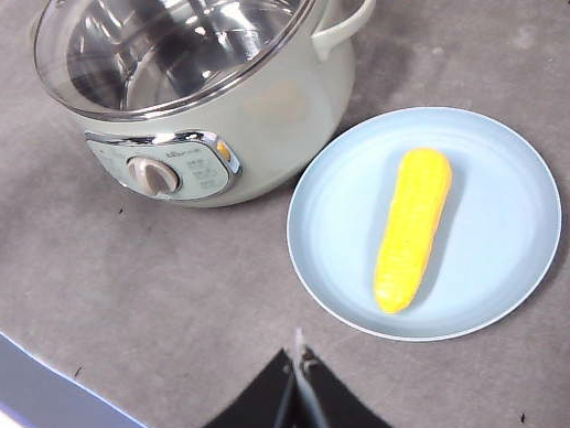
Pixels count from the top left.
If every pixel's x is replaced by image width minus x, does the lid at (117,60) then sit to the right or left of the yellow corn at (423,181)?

right

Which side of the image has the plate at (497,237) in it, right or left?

right

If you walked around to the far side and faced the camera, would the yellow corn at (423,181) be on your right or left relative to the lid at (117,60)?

left

